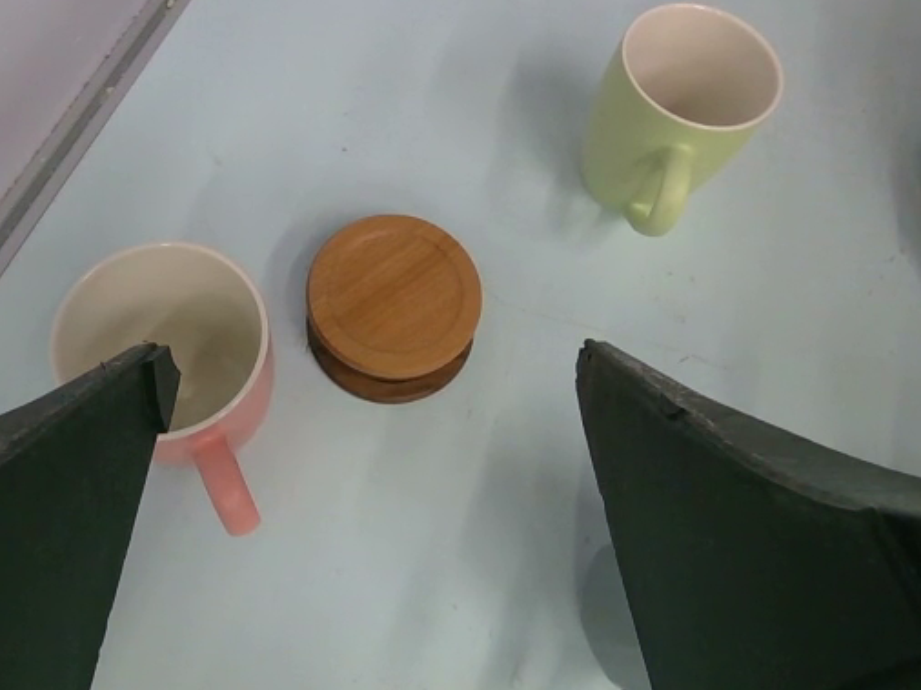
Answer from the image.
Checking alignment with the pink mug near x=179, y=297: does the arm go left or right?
I'm going with left.
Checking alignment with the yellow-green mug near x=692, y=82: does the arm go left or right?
I'm going with right.
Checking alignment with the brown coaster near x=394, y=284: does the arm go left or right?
I'm going with right.
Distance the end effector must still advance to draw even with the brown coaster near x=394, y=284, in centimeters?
14.9 cm along the approach axis.
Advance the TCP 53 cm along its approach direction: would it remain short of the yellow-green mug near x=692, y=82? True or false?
false
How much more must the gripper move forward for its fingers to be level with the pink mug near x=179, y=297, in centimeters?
11.3 cm forward.
